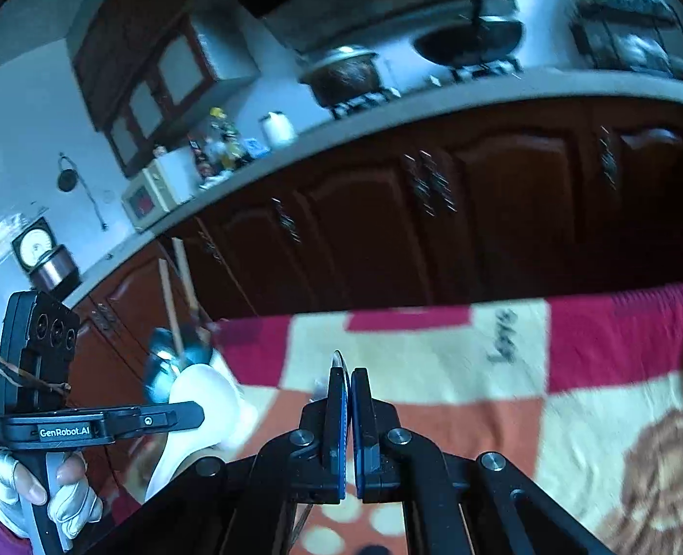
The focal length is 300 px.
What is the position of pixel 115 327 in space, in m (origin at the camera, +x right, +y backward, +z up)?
(-0.955, -0.993, -0.189)

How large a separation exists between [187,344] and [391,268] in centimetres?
57.9

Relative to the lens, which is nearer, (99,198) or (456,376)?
(456,376)

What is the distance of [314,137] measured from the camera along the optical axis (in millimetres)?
651

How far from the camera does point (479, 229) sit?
0.641m

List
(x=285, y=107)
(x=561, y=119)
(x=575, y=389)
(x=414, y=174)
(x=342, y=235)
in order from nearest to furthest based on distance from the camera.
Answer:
1. (x=575, y=389)
2. (x=561, y=119)
3. (x=414, y=174)
4. (x=342, y=235)
5. (x=285, y=107)

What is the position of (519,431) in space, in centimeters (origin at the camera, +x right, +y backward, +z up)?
(16.7, -21.6, -13.9)

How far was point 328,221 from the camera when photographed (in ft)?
2.648

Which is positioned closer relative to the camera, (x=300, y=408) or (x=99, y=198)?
(x=300, y=408)

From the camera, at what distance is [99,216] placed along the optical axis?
134.0cm

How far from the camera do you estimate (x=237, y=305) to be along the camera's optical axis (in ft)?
4.067

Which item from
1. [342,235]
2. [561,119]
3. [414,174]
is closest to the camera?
[561,119]

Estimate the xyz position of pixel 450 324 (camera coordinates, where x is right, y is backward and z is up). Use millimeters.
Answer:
(120, -314, -51)

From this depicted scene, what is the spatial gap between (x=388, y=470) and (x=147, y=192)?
1.699 meters

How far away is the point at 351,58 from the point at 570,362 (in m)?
0.855

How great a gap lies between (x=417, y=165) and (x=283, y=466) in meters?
0.655

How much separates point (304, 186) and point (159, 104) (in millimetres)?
1048

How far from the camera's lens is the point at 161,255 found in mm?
1221

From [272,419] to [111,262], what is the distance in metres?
1.126

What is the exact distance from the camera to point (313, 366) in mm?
396

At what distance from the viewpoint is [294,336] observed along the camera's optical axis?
42.8 cm

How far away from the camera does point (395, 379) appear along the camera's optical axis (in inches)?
12.97

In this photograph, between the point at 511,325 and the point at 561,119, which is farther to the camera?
the point at 561,119
